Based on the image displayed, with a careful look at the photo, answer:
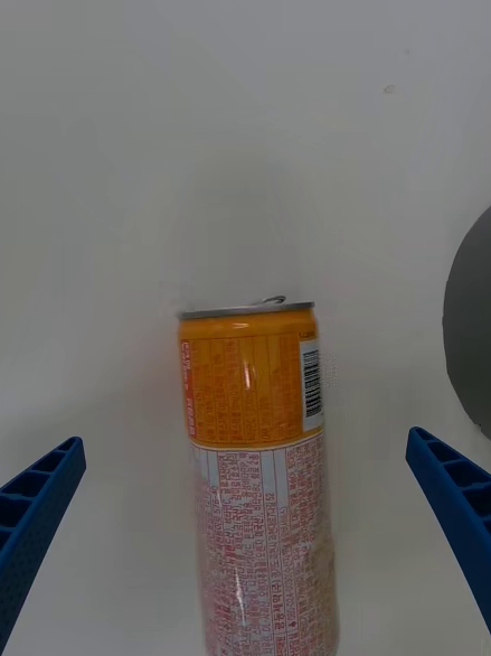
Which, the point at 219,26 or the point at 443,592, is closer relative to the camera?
the point at 219,26

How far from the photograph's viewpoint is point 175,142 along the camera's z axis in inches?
7.19

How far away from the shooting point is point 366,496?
0.704 ft

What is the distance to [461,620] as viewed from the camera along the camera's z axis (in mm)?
235

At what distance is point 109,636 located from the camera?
17.7 cm

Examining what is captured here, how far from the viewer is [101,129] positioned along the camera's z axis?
17.3 centimetres

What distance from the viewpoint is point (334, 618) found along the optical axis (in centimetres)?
16.2

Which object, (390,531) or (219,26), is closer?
(219,26)

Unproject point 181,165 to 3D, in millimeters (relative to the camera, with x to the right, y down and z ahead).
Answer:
(-27, -69, 184)

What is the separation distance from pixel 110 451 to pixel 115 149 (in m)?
0.122

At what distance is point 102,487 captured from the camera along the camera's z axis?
0.175 metres

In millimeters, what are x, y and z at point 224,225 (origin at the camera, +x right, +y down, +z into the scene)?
(-9, -45, 190)

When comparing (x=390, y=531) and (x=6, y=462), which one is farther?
(x=390, y=531)

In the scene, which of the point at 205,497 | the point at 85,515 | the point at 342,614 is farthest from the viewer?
the point at 342,614

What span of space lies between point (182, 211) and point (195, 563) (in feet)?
0.491

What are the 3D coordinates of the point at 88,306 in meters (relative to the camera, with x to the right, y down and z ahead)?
(-0.062, -0.009, 0.173)

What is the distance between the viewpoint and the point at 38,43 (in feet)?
0.543

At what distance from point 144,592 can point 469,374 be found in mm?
179

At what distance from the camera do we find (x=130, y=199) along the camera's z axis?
17.7cm

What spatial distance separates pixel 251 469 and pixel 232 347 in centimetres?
4.0

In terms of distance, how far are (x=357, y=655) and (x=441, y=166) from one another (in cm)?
24.9

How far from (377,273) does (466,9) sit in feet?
0.514

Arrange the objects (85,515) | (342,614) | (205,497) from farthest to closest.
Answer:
(342,614) > (85,515) > (205,497)
